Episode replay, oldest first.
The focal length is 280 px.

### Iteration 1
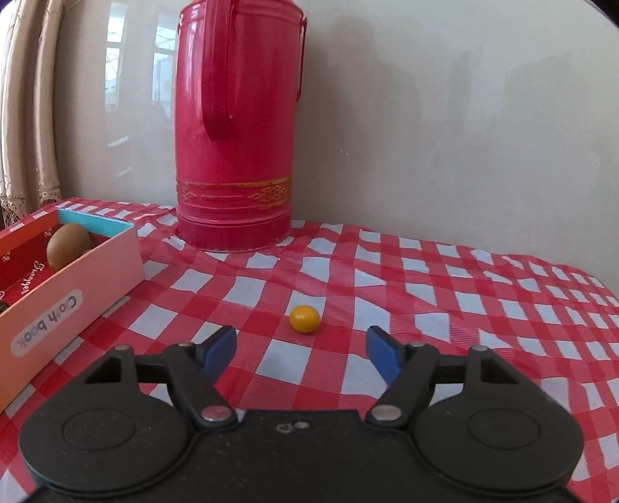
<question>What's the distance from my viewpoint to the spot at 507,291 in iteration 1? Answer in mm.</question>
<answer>I'd estimate 268 mm.</answer>

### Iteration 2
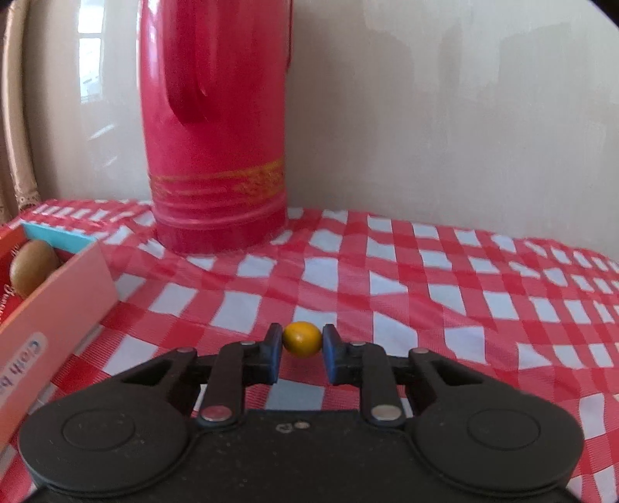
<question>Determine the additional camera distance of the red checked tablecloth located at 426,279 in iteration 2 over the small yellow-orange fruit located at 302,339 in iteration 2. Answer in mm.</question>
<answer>My estimate is 105 mm.</answer>
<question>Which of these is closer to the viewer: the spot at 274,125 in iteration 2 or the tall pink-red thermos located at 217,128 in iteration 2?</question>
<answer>The tall pink-red thermos located at 217,128 in iteration 2 is nearer.</answer>
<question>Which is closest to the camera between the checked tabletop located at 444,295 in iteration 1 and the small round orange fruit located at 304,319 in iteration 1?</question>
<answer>The small round orange fruit sits closer.</answer>
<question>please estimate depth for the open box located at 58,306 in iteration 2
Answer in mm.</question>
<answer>Roughly 136 mm from the viewpoint.</answer>
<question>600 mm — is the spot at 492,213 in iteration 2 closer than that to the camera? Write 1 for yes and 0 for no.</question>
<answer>1</answer>
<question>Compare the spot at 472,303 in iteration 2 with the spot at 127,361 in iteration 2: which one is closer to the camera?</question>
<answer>The spot at 127,361 in iteration 2, I think.</answer>
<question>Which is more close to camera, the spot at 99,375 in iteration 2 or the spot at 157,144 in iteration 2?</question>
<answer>The spot at 99,375 in iteration 2 is closer to the camera.</answer>
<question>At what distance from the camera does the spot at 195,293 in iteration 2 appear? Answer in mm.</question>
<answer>The spot at 195,293 in iteration 2 sits about 214 mm away.</answer>
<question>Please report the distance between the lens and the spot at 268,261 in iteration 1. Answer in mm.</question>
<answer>294 mm.</answer>
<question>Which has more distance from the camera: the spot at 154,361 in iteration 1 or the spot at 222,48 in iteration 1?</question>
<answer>It would be the spot at 222,48 in iteration 1.</answer>
